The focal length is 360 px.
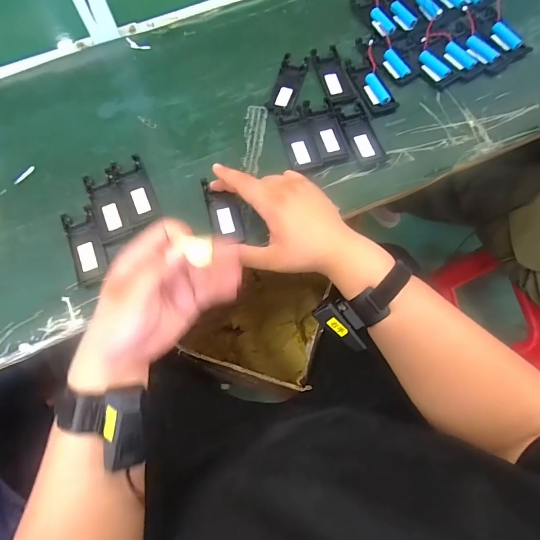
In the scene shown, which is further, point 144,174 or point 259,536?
point 144,174

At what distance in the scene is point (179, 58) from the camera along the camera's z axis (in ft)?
1.787

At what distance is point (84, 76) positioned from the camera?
536mm

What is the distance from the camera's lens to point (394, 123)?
49.3 centimetres

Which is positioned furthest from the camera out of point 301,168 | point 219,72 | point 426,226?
point 426,226

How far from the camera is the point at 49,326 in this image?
408mm

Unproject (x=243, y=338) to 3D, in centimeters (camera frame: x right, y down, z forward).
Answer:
(-8.0, 20.5, 107.9)

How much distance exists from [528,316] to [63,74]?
3.122ft

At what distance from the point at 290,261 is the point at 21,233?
34.2 centimetres

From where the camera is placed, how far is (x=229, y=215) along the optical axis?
445 mm

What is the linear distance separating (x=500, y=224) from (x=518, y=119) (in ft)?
0.752

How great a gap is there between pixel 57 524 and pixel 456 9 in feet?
2.704

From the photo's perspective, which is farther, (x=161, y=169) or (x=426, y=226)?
(x=426, y=226)

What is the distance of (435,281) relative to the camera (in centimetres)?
105.7

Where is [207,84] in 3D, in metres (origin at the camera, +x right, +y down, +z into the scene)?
(-0.093, -0.275, 0.533)

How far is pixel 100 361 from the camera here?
31.1 centimetres

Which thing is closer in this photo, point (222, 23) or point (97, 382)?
point (97, 382)

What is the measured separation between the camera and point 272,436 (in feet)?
1.377

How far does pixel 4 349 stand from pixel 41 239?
0.443ft

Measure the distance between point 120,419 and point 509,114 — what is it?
58.9cm

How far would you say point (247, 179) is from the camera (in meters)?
0.396

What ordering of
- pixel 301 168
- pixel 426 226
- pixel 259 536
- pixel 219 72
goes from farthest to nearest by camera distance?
pixel 426 226
pixel 219 72
pixel 301 168
pixel 259 536

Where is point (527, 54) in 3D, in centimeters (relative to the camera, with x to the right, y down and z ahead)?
(37.1, -31.2, 51.9)
